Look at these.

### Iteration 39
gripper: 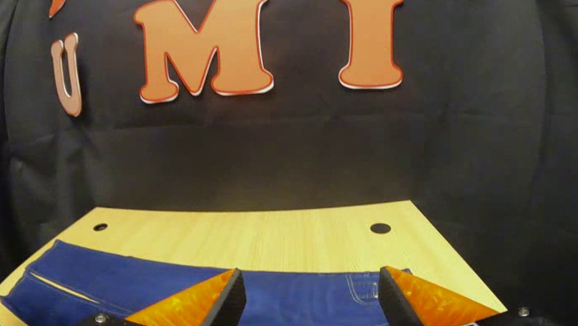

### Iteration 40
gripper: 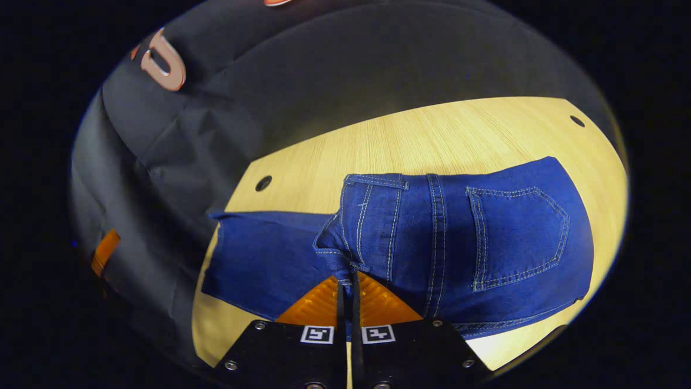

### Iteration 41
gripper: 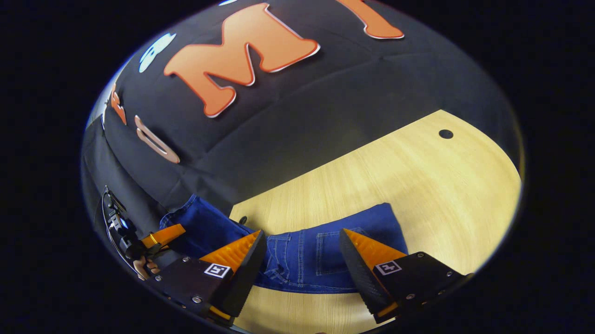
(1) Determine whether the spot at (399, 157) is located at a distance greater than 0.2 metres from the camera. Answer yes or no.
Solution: Yes
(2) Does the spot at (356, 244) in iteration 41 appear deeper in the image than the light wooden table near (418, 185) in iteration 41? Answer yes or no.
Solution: No
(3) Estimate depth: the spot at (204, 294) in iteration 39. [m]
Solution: 0.114 metres
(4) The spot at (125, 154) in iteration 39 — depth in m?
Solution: 0.621 metres
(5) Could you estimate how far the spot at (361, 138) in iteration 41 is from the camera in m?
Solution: 0.451 metres
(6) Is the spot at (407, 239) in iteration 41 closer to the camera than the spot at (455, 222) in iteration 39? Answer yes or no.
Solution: Yes
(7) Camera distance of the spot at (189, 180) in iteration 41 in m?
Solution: 0.562 metres
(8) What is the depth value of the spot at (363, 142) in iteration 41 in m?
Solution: 0.467 metres
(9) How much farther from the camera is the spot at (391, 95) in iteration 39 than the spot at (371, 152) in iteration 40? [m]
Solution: 0.203 metres
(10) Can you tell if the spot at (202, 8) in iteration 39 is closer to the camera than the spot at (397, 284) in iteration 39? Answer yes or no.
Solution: No
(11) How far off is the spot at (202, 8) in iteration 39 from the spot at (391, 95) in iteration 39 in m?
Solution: 0.474 metres
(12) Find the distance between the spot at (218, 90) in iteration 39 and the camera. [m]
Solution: 0.536 metres
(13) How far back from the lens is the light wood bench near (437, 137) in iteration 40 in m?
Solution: 0.295 metres
